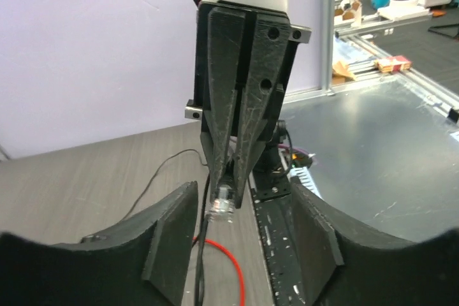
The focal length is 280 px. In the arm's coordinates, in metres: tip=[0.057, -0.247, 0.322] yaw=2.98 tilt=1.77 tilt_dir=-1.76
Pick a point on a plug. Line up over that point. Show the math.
Plug: pixel (222, 204)
Going straight down, the gripper lands: below the image
Offset right in the image ≈ -0.014 m
Offset up in the image ≈ 0.001 m
Image right, in the arm's axes = (cos(yaw), sin(yaw)) = (cos(2.98), sin(2.98)) = (-0.987, 0.161)
Image up, in the arm's axes = (-sin(yaw), cos(yaw)) = (-0.161, -0.987)
Move = offset right × image right + offset up × image up = -0.014 × (-0.987, 0.161) + 0.001 × (-0.161, -0.987) = (0.014, -0.003) m
Goal = tip + move = (0.057, -0.247) + (0.014, -0.003) = (0.071, -0.250) m
Distance to move = √(0.014² + (-0.003)²) = 0.014 m
Lined up already (within 0.02 m)? 0.014 < 0.02, so yes
